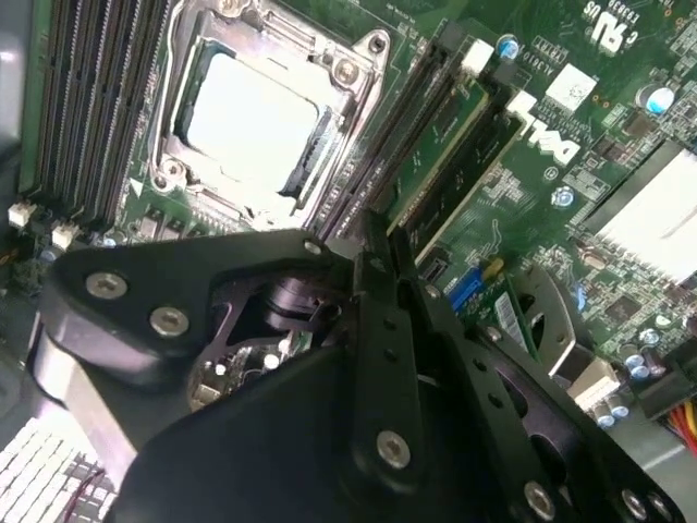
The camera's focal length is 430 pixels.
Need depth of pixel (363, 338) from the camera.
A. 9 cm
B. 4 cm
A.

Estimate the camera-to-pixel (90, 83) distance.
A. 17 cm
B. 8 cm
A.

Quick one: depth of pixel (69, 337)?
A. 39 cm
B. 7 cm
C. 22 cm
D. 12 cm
B.

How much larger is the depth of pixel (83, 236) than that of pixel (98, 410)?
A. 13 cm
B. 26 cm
A.

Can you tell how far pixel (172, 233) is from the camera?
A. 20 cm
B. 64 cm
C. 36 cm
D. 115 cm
A.

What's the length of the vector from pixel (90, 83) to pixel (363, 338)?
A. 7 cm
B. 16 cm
B.

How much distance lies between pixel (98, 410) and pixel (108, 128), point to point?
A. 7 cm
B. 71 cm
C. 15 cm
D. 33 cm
C.

